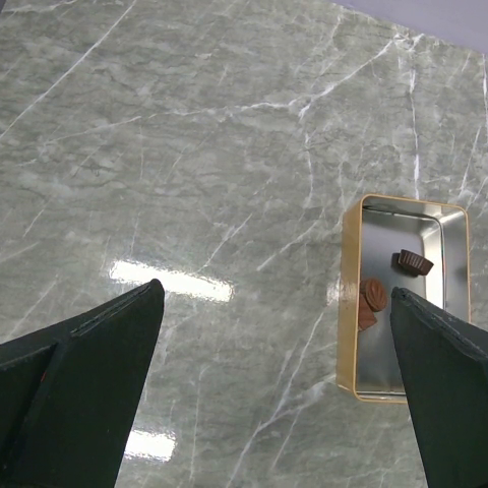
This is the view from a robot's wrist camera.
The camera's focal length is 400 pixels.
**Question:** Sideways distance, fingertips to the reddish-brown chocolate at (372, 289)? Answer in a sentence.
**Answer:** The left-right offset of the reddish-brown chocolate at (372, 289) with respect to the end effector is 8.6cm right.

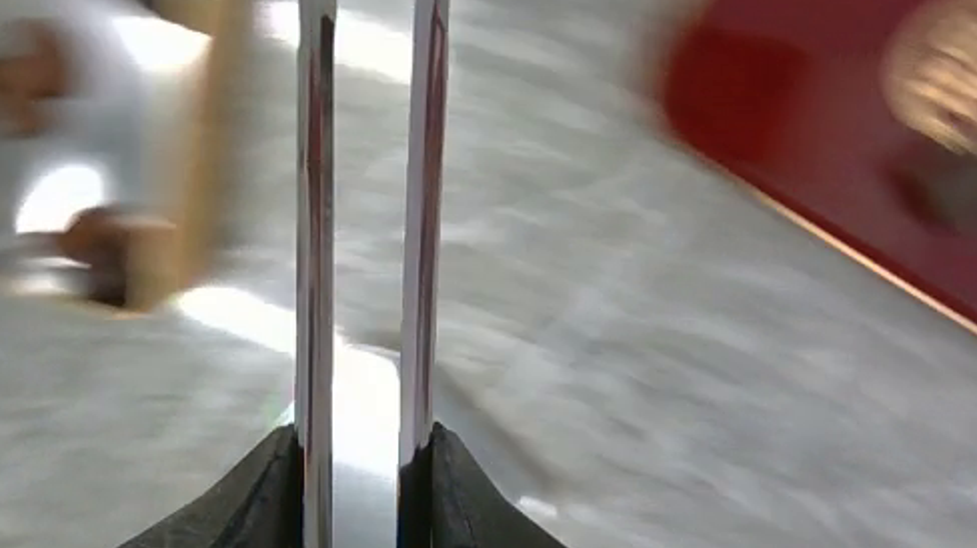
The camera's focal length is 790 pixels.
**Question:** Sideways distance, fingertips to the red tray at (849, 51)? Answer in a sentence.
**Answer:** The left-right offset of the red tray at (849, 51) with respect to the end effector is 18.4cm right.

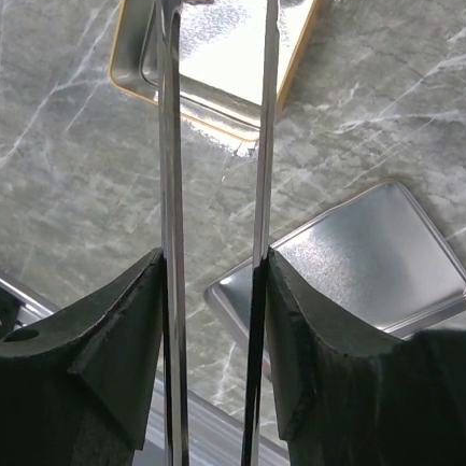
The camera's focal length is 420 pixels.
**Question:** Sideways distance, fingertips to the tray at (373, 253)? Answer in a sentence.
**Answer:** The left-right offset of the tray at (373, 253) with respect to the end effector is 11.6cm right.

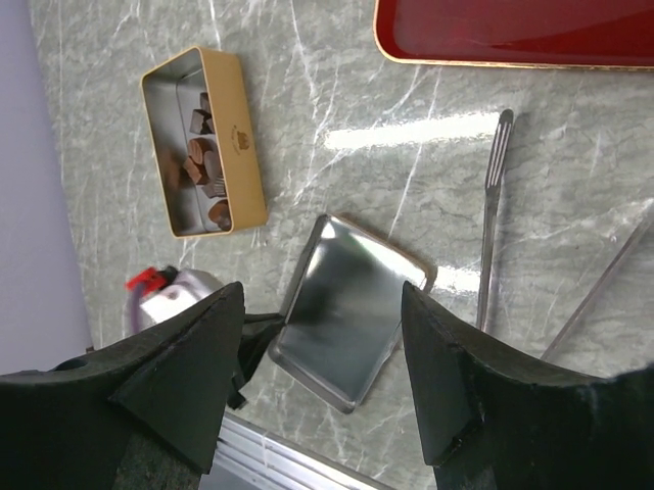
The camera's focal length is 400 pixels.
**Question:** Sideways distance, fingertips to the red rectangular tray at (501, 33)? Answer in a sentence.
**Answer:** The left-right offset of the red rectangular tray at (501, 33) with respect to the end effector is 12.2cm right.

